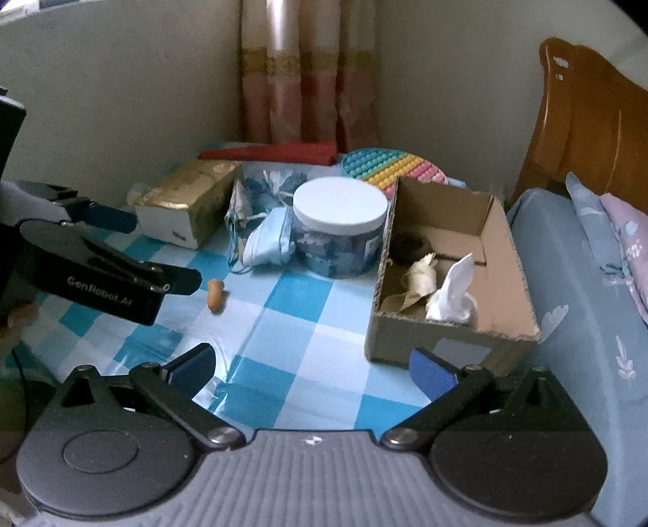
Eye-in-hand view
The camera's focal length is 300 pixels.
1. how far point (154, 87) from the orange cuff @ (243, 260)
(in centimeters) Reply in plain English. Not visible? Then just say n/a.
n/a
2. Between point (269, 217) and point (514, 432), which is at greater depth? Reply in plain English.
Point (269, 217) is farther.
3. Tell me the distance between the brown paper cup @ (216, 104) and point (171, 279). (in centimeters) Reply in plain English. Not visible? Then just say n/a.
n/a
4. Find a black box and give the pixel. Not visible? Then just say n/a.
n/a
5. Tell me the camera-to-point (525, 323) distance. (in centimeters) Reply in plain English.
Depth: 19.7cm.
